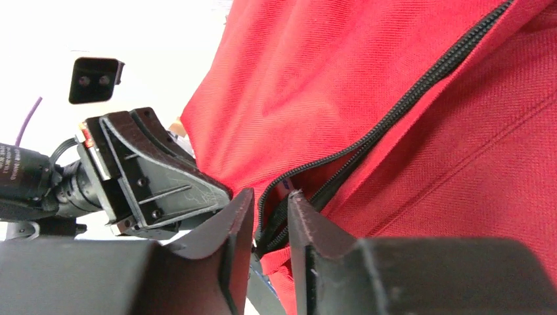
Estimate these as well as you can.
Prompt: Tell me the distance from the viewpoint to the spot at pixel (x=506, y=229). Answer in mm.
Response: Somewhere near 125 mm.

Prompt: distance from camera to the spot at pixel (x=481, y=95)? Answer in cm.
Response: About 13 cm from the camera.

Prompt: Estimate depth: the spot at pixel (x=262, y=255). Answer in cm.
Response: About 19 cm from the camera.

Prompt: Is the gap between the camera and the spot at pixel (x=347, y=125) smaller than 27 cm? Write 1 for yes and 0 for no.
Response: 1

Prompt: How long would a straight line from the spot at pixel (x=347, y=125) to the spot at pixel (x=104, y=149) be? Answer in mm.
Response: roughly 185 mm

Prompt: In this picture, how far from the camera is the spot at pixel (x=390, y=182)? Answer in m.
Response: Depth: 0.15 m.

